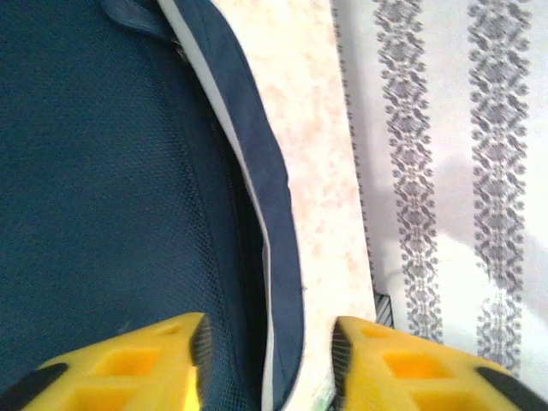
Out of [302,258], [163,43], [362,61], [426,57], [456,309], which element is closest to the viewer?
[163,43]

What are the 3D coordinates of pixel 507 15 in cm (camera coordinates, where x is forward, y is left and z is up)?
(45.4, -32.6, 26.2)

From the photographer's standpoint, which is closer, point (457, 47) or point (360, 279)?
point (457, 47)

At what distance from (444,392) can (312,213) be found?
1.384 ft

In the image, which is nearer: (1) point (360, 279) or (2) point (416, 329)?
(1) point (360, 279)

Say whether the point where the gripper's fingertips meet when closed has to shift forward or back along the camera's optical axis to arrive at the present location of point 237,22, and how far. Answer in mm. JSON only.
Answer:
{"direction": "forward", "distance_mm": 257}

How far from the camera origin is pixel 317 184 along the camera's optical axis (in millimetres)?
489

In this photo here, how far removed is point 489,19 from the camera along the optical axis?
1.530 feet

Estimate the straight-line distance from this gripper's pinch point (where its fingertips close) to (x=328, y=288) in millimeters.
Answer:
451

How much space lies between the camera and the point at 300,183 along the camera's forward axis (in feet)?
1.494

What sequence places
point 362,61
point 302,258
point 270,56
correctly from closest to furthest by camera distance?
point 270,56, point 302,258, point 362,61

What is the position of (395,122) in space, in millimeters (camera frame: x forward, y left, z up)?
(595, -225, 153)

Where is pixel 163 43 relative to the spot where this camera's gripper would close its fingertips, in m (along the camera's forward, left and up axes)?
(0.087, 0.057, 0.124)

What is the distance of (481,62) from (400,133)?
0.156m

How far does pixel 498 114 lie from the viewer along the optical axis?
1.646 feet

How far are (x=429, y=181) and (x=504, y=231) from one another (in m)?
0.146

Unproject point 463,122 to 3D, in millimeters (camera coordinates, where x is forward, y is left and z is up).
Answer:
(533, -312, 138)

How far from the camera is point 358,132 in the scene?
641mm

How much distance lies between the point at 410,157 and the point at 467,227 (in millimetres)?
159

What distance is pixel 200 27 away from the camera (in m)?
0.182

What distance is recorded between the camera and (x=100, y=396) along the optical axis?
0.200 ft

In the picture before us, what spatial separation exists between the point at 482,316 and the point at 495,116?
37.9cm

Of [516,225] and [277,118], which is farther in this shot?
[516,225]

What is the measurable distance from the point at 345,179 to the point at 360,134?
0.431 ft

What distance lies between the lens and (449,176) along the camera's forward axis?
57.8 cm

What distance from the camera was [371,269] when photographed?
748mm

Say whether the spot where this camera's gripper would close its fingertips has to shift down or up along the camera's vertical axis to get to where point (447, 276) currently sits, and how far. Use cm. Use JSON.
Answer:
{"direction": "down", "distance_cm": 10.0}
